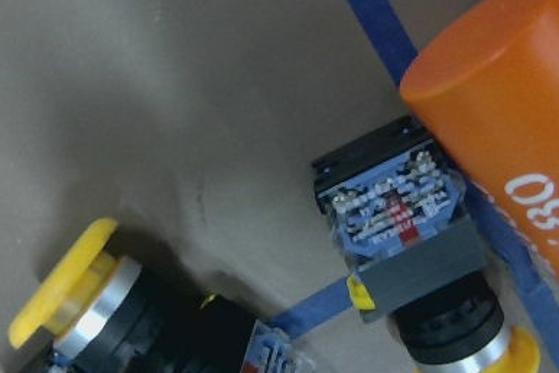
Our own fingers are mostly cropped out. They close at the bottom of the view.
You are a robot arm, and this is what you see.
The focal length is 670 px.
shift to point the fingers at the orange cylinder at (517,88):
1.3 inches to the right / 2.6 inches up.
